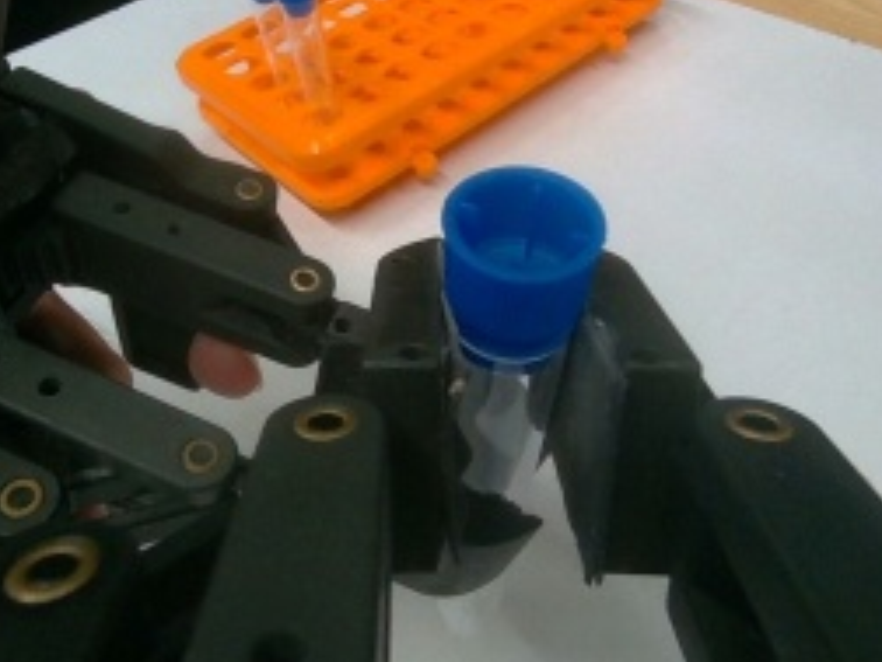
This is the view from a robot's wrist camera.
To get to the blue cap at column 523, row 218, what vertical direction in the photo does the orange rack at column 481, row 8 need to move in?
A: up B: down
B
Select farther or closer: relative to the camera, which way must the orange rack at column 481, row 8 move to reach the blue cap at column 523, row 218?
A: closer B: farther
A
From what you can see, is the blue cap at column 523, row 218 too wide to fit between fingers opened to 4cm?
A: No B: Yes
A
